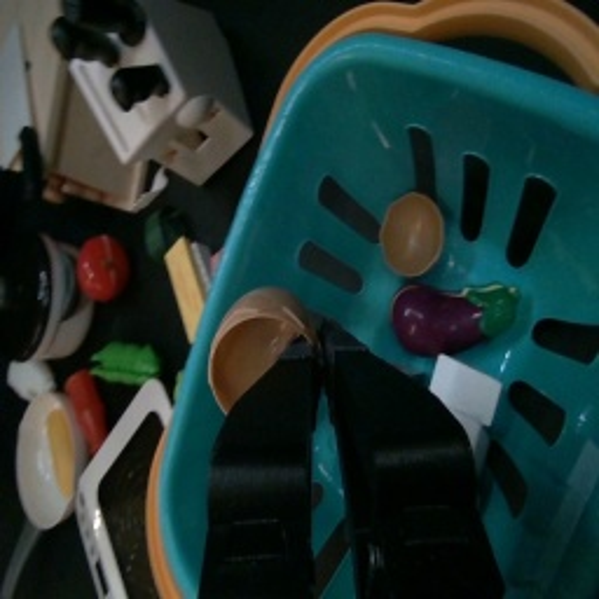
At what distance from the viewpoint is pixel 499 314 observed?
236mm

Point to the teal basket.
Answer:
(300,169)

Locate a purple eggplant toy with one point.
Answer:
(438, 317)
